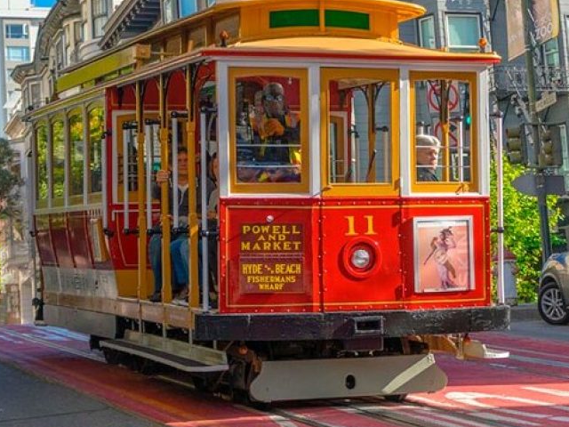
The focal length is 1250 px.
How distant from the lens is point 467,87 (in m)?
10.4

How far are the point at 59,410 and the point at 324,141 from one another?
319cm

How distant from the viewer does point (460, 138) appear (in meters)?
10.4

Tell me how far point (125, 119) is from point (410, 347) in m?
3.53

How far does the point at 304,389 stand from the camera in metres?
9.92

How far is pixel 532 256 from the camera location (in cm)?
3335

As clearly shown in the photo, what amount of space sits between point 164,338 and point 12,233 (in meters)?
59.8

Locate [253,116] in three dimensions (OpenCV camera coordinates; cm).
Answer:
(-24, -77, 983)

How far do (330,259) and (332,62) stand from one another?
1.55 m

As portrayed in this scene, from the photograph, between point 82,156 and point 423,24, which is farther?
point 423,24

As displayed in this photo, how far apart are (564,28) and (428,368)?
2735cm

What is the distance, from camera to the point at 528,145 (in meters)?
36.1

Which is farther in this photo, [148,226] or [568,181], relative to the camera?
[568,181]

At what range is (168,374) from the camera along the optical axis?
12557 millimetres

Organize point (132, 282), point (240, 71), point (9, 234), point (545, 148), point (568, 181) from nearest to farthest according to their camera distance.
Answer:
point (240, 71), point (132, 282), point (545, 148), point (568, 181), point (9, 234)

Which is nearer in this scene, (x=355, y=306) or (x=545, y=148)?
(x=355, y=306)

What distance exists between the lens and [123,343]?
1197 centimetres

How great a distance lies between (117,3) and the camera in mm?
53483

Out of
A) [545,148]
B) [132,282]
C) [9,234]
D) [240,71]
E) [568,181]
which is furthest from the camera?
[9,234]

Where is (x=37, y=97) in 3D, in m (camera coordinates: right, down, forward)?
(-13.08, -6.15, 66.08)

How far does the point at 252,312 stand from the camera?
959cm

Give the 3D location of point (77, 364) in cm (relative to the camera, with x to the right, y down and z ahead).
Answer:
(-239, 174, 1446)

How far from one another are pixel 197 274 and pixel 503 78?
26.8m
